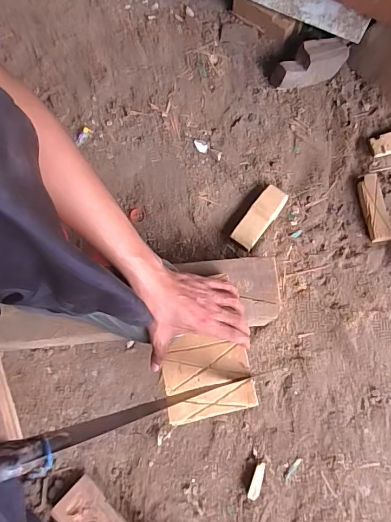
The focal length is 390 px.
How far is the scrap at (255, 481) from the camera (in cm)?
60.6
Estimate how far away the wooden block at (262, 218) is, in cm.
72.1
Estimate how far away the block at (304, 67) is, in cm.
78.3
